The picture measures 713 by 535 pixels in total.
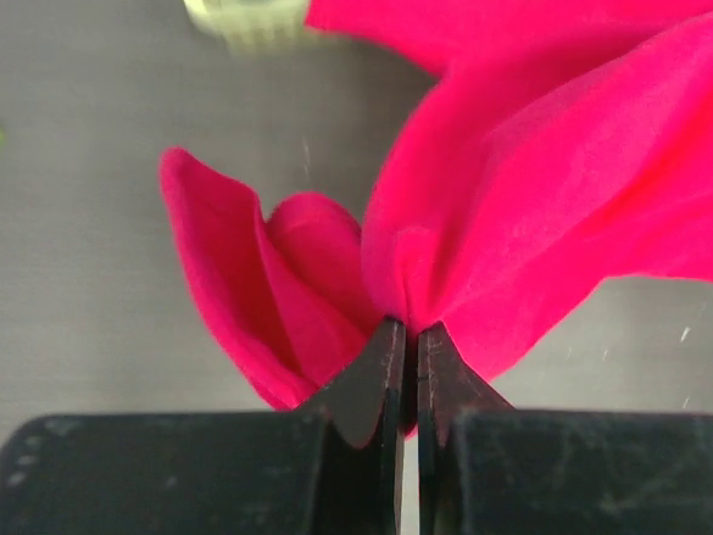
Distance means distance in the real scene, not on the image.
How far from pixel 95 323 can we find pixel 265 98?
0.690 ft

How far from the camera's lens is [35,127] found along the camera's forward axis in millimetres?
403

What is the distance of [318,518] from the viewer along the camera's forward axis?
36 mm

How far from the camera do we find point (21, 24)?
0.399 metres

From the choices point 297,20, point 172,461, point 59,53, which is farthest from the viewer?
point 59,53

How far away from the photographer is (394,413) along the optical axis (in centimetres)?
7.7

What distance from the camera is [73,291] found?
1.347 ft

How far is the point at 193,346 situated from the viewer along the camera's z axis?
0.419m

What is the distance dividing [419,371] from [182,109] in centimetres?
37.0

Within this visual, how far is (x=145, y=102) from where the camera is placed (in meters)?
0.407

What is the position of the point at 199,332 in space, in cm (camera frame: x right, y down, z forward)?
(-11.8, 4.9, 41.9)

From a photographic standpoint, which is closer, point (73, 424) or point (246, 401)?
point (73, 424)

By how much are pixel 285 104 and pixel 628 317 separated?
34.4cm

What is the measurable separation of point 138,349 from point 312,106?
227 millimetres

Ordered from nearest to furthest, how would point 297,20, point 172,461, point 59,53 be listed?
1. point 172,461
2. point 297,20
3. point 59,53

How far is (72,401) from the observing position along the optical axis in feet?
1.360

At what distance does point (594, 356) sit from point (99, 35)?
1.539 feet

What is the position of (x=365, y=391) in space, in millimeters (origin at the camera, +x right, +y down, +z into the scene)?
(2, 20, 87)

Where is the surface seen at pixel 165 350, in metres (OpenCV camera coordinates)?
(-0.143, 0.062, 0.418)

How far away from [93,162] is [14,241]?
0.079m

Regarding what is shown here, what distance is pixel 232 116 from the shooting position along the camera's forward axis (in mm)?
412

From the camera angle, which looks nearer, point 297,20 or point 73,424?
point 73,424

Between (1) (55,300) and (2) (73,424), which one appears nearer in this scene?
(2) (73,424)
